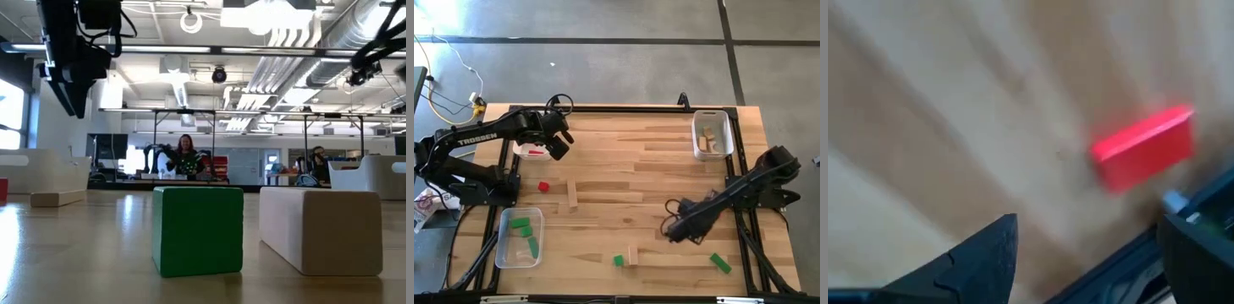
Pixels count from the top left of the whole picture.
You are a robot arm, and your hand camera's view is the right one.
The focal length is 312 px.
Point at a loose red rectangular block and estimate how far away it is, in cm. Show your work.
Pixel: (1144, 146)
Edges: (1097, 172), (1192, 126)
Span in pixels = sqrt((1192 - 1097)^2 + (172 - 126)^2) = 106 px
True span ≈ 6.4 cm
Distance = focal length * true span / span in pixels = 312 * 6.4 / 106 = 18.8 cm
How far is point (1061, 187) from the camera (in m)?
0.19
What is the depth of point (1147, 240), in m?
0.24
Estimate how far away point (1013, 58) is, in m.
0.14
